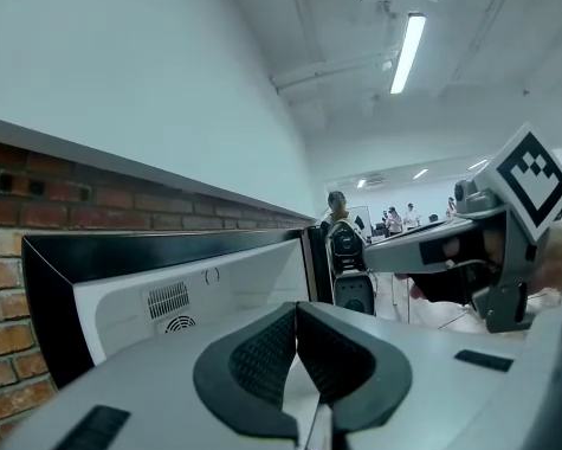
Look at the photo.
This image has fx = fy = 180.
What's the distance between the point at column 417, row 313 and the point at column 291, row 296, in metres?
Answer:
The segment joining the point at column 417, row 313 and the point at column 291, row 296 has a length of 2.37 m.
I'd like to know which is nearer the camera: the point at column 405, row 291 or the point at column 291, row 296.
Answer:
Of the point at column 405, row 291 and the point at column 291, row 296, the camera is closer to the point at column 291, row 296.
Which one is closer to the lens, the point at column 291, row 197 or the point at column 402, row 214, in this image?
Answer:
Looking at the point at column 291, row 197 and the point at column 402, row 214, what sits nearer the lens is the point at column 291, row 197.
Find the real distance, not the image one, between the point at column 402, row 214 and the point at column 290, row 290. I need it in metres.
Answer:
The distance from the point at column 402, row 214 to the point at column 290, row 290 is 4.70 m.
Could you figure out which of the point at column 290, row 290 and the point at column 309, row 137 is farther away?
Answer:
Of the point at column 290, row 290 and the point at column 309, row 137, the more remote from the camera is the point at column 309, row 137.
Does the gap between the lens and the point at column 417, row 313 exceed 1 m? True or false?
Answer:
true
